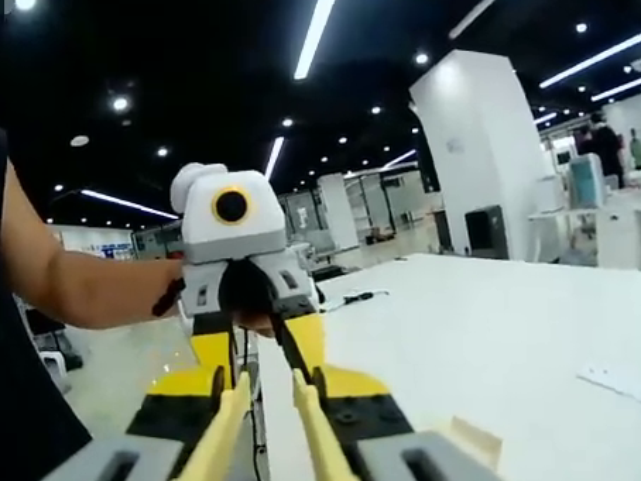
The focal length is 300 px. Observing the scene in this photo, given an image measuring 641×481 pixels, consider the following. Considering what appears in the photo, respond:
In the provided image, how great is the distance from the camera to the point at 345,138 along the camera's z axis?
4949mm

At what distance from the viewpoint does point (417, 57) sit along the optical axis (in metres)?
2.726

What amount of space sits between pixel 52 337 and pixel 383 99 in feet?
18.883

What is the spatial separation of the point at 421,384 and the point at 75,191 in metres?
5.388

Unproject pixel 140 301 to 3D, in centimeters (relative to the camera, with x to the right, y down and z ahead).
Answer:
(-19.7, 6.9, 28.0)

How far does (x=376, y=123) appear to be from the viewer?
15.353ft

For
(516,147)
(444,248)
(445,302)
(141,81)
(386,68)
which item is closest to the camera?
(445,302)

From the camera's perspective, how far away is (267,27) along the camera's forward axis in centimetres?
205.9

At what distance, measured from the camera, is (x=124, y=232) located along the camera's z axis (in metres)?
5.243

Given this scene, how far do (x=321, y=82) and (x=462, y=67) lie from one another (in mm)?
1662

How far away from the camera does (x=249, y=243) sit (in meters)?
0.212

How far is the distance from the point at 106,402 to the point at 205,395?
9.980 feet

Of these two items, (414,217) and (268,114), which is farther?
(414,217)

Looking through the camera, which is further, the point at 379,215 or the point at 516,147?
the point at 379,215

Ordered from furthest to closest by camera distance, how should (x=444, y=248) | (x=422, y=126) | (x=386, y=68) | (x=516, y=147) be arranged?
(x=444, y=248) > (x=422, y=126) > (x=386, y=68) > (x=516, y=147)

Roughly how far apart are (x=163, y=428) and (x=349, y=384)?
0.060 metres

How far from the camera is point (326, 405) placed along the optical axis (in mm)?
80

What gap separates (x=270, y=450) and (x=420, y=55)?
11.524 ft

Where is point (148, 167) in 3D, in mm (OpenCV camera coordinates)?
(-2727, -1203, 4105)

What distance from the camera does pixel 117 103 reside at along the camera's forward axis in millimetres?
2362

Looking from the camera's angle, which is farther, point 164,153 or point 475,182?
point 164,153

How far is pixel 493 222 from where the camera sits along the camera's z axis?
2560mm

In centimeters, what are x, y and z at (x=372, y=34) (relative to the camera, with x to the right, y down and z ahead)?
(59.9, -201.3, 239.9)
